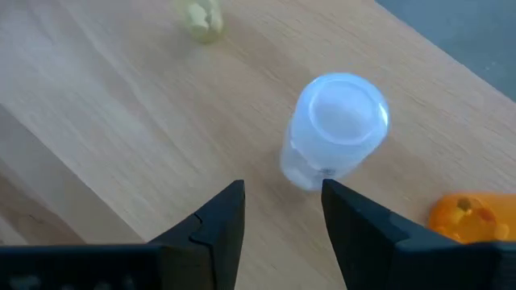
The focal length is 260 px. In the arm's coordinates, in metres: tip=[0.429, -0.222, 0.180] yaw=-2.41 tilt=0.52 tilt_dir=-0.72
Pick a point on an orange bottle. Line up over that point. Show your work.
Orange bottle: at (463, 216)
Where the gripper would land: (286, 189)
Gap right in the picture ≈ 0.089 m
Gap up in the picture ≈ -0.013 m
Picture right, in the arm's axes = (cos(yaw), sin(yaw)) = (cos(-2.41), sin(-2.41)) = (-0.744, -0.668)
Picture up, in the arm's axes = (-sin(yaw), cos(yaw)) = (0.668, -0.744)
Move = gap right * picture right + gap up * picture up = 0.089 * (-0.744, -0.668) + (-0.013) * (0.668, -0.744) = (-0.075, -0.050) m
New position = tip + move = (0.429, -0.222) + (-0.075, -0.050) = (0.354, -0.272) m
Distance to move = sqrt((-0.075)^2 + (-0.050)^2) = 0.090 m
Lined up to begin with (within 0.02 m)? 0.090 >= 0.02, so no
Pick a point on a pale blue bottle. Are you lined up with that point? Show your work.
Pale blue bottle: at (334, 129)
Where the gripper would land: (286, 189)
Gap right in the picture ≈ 0.016 m
Gap up in the picture ≈ 0.021 m
Picture right, in the arm's axes = (cos(yaw), sin(yaw)) = (cos(-2.41), sin(-2.41)) = (-0.744, -0.668)
Picture up, in the arm's axes = (-sin(yaw), cos(yaw)) = (0.668, -0.744)
Move = gap right * picture right + gap up * picture up = 0.016 * (-0.744, -0.668) + 0.021 * (0.668, -0.744) = (0.002, -0.026) m
New position = tip + move = (0.429, -0.222) + (0.002, -0.026) = (0.431, -0.248) m
Distance to move = sqrt(0.002^2 + (-0.026)^2) = 0.026 m
Lined up (within 0.02 m)? 0.026 >= 0.02, so no
